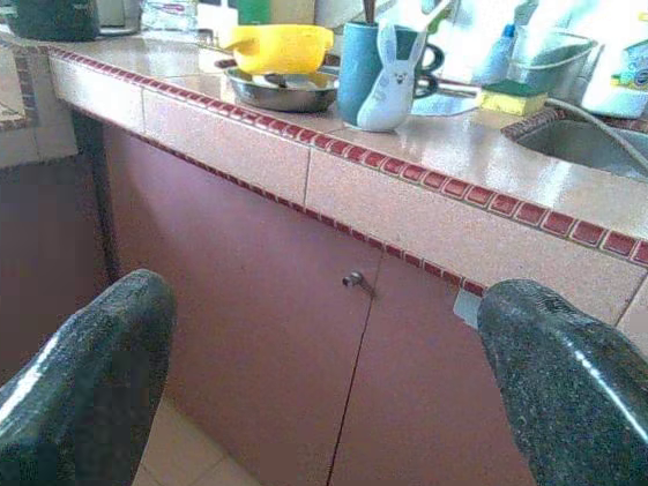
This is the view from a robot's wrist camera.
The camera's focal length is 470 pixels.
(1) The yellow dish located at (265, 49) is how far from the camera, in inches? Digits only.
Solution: 19.5
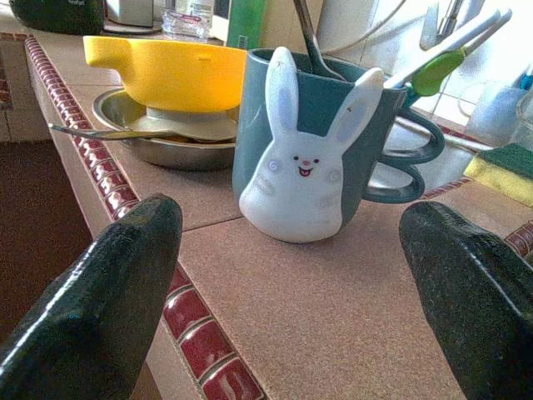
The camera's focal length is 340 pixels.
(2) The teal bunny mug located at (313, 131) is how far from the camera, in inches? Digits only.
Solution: 5.8
